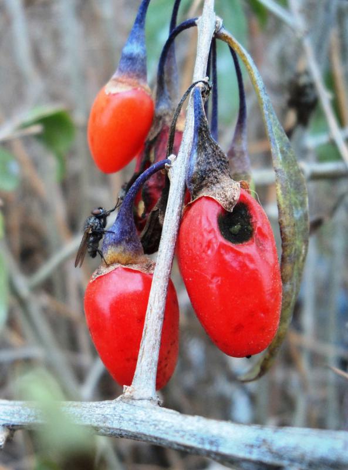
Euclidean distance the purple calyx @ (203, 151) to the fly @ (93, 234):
1 in
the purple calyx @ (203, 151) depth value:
3 in
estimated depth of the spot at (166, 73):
4 in
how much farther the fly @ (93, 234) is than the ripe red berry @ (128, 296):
1 in
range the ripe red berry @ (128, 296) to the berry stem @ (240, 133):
1 in
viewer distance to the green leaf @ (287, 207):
3 in
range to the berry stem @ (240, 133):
3 in
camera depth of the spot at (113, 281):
3 in
